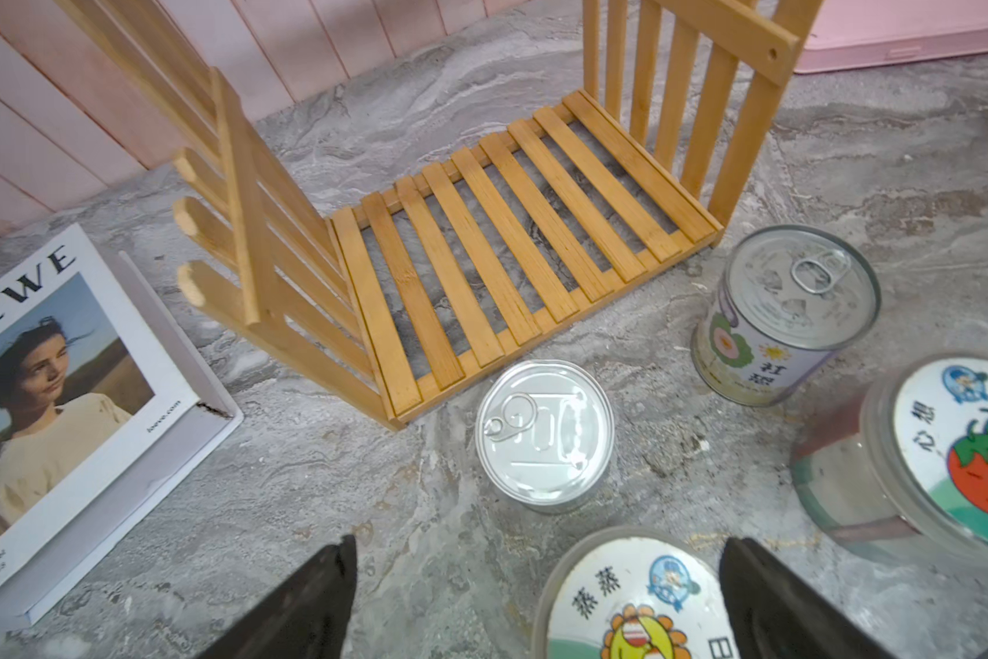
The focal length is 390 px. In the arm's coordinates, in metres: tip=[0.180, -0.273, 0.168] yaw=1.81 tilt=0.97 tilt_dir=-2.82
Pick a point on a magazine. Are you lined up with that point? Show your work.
Magazine: at (102, 377)
Where the gripper would land, going straight down: (560, 555)
Gap right in the picture ~ -0.337 m
Gap up in the picture ~ 0.110 m
Picture right, in the arm's axes = (cos(yaw), sin(yaw)) = (cos(1.81), sin(1.81)) = (-0.237, 0.972)
Picture up, in the arm's axes = (-sin(yaw), cos(yaw)) = (-0.972, -0.237)
Move = gap right * picture right + gap up * picture up = -0.337 * (-0.237, 0.972) + 0.110 * (-0.972, -0.237) = (-0.027, -0.354) m
Goal = tip + move = (0.180, -0.273) + (-0.027, -0.354) = (0.153, -0.627) m
Length of the move = sqrt((-0.027)**2 + (-0.354)**2) = 0.355 m
Lined up (within 0.02 m)? 0.355 >= 0.02, so no
